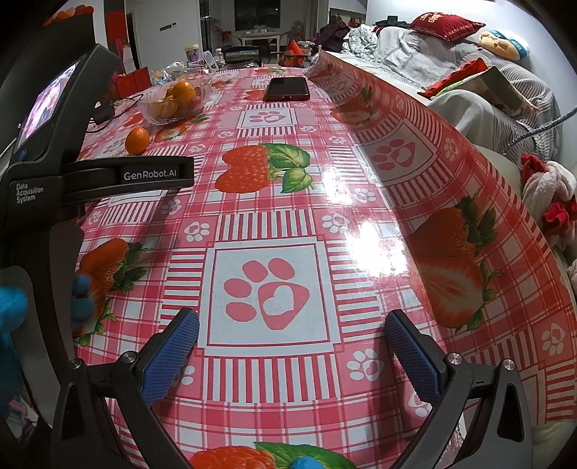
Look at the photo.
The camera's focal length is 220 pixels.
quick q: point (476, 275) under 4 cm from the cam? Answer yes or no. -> No.
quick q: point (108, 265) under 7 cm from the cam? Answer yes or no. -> No.
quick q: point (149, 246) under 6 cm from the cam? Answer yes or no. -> No.
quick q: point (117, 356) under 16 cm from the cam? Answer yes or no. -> Yes.
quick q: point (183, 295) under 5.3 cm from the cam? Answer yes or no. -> No.
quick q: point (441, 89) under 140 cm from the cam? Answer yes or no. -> Yes.
